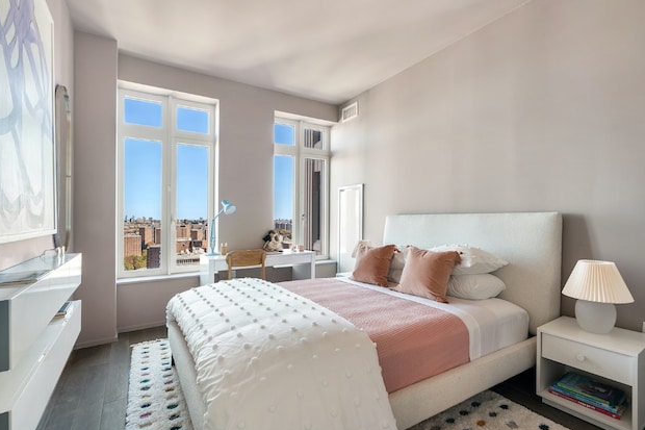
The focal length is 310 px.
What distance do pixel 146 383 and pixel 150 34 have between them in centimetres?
307

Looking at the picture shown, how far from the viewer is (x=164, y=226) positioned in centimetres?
375

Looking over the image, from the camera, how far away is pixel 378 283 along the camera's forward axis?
9.08 ft

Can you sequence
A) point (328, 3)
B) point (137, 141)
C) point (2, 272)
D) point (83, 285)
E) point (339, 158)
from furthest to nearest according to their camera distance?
point (339, 158) → point (137, 141) → point (83, 285) → point (328, 3) → point (2, 272)

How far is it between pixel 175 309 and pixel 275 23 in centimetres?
255

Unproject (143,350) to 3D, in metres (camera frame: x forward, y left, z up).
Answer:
(2.79, 1.64, -1.24)

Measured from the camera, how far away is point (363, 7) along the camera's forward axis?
2528 millimetres

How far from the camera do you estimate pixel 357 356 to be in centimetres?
141

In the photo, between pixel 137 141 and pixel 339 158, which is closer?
pixel 137 141

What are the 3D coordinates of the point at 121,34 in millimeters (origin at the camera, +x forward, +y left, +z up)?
(2939, 1944, 1738)

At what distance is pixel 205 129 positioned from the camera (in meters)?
4.04

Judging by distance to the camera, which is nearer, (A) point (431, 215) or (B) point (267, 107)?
(A) point (431, 215)

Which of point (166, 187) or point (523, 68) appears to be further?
point (166, 187)

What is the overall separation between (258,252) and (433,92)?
2.67 meters

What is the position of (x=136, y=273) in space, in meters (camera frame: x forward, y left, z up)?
(3.56, 2.17, -0.68)

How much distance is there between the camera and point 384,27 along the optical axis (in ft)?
9.17

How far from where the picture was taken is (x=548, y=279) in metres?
2.26

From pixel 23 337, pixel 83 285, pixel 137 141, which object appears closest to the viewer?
pixel 23 337

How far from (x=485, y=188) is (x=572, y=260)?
87 cm

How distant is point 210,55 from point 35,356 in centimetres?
318

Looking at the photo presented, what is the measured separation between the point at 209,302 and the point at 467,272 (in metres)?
1.91

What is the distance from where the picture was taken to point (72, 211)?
9.31 feet

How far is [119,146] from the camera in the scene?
351 centimetres
